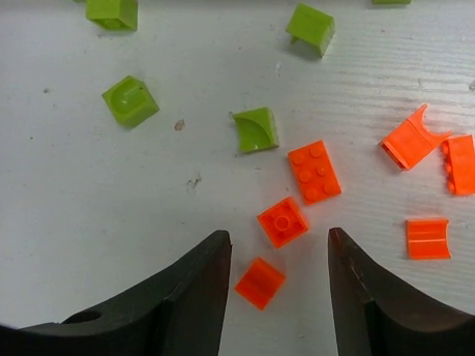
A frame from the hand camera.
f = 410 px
Were the orange curved lego at (409, 143) dragged directly away from the gripper, would it drift right or left in this view?
=> Right.
The arm sets a ruler down so it separates the small orange lego at (309, 160) from the orange curved lego at (409, 143). Which side of the ruler is the orange curved lego at (409, 143) on in the image, right or left?
=> Right.
